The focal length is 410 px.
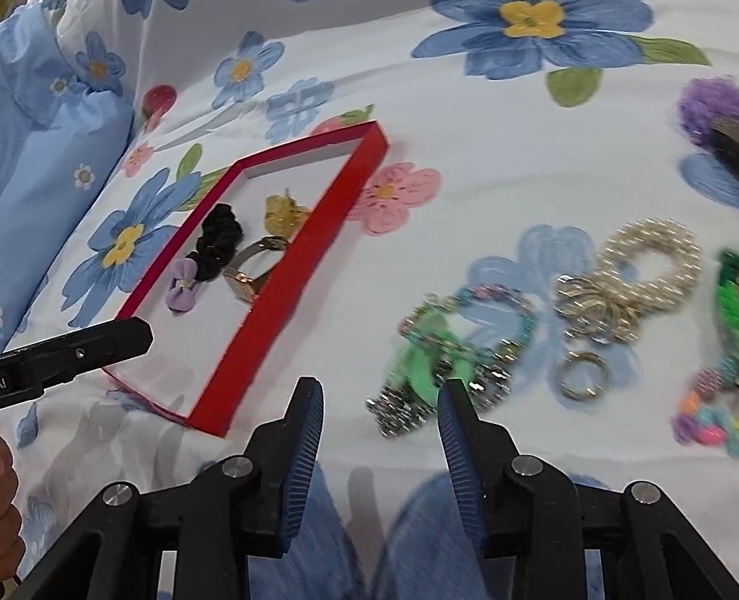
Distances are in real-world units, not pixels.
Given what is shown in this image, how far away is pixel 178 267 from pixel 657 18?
22.25 inches

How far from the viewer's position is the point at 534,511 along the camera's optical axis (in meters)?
0.064

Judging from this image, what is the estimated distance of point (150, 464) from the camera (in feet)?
0.679

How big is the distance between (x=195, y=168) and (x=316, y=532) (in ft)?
1.709

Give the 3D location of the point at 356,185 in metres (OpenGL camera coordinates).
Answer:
(-0.011, 0.092, -0.320)

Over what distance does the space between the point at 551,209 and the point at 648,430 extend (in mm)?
144

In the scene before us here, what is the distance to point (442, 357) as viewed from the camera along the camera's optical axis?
0.190 metres

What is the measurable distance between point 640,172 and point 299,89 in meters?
0.431

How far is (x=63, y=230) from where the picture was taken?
1.977 feet

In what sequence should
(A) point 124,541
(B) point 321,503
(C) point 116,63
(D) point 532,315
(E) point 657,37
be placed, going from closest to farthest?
(A) point 124,541 < (B) point 321,503 < (D) point 532,315 < (E) point 657,37 < (C) point 116,63

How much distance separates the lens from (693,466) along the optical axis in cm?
11.6

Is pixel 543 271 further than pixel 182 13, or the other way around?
pixel 182 13

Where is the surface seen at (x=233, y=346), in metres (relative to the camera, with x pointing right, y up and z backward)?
(-0.080, -0.028, -0.232)

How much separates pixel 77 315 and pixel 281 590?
1.550ft

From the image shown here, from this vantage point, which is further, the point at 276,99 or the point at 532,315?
the point at 276,99

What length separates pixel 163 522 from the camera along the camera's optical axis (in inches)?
2.49

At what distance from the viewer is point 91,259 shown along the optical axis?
1.746 feet

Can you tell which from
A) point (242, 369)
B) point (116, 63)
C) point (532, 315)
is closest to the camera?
point (532, 315)

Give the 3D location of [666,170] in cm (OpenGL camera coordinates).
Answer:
(19.0, 8.1, -20.3)

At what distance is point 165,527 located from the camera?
6.3 cm

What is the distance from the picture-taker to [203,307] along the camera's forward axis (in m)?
0.334

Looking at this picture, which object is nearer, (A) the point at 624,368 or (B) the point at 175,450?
(A) the point at 624,368

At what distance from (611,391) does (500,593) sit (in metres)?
0.098
